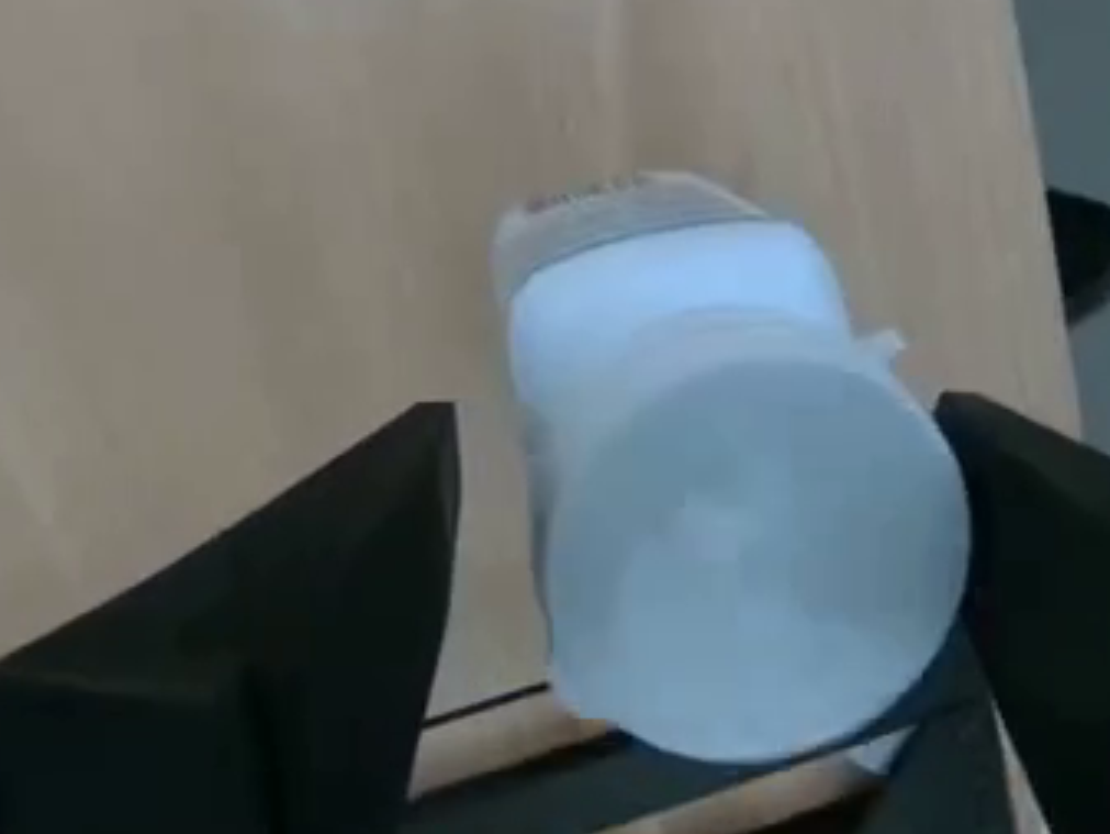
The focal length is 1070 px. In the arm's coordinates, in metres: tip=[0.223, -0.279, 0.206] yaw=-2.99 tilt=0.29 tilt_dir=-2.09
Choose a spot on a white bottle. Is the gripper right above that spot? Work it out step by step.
White bottle: at (719, 512)
Going straight down, the gripper lands at: (700, 446)
Offset right in the image ~ -0.004 m
Offset up in the image ~ 0.001 m
Image right, in the arm's axes = (cos(yaw), sin(yaw)) = (cos(-2.99), sin(-2.99)) = (-0.989, -0.151)
Image up, in the arm's axes = (-sin(yaw), cos(yaw)) = (0.151, -0.989)
Move = offset right * image right + offset up * image up = -0.004 * (-0.989, -0.151) + 0.001 * (0.151, -0.989) = (0.004, 0.000) m
Target = tip + move = (0.223, -0.279) + (0.004, 0.000) = (0.227, -0.279) m
Length of the move = sqrt(0.004**2 + 0.000**2) = 0.004 m
Lined up (within 0.02 m)? 0.004 < 0.02, so yes
